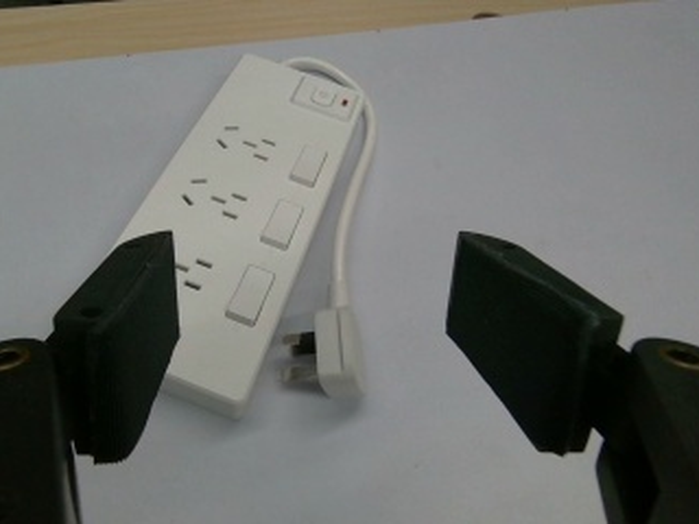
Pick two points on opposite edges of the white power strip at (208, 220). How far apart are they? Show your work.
Actual size ≈ 8.4 cm
Edges: (148, 197), (302, 258)
Size in pixels = √((302 − 148)² + (258 − 197)²) = 166 px
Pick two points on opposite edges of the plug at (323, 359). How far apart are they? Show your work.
Actual size ≈ 3.4 cm
Edges: (323, 311), (323, 389)
Size in pixels = 389 − 311 = 78 px
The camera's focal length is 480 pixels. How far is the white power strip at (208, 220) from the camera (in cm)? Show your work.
Distance = focal length × actual size / size in pixels = 480 × 8.4 / 166 = 24.3 cm
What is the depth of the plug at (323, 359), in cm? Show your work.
Distance = focal length × actual size / size in pixels = 480 × 3.4 / 78 = 20.9 cm
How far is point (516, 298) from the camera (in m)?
0.086
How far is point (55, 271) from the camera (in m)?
0.237
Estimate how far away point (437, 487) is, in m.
0.210
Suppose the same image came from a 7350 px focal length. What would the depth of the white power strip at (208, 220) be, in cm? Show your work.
Distance = focal length × actual size / size in pixels = 7350 × 8.4 / 166 = 371.9 cm
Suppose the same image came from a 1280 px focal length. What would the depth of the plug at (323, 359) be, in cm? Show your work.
Distance = focal length × actual size / size in pixels = 1280 × 3.4 / 78 = 55.8 cm
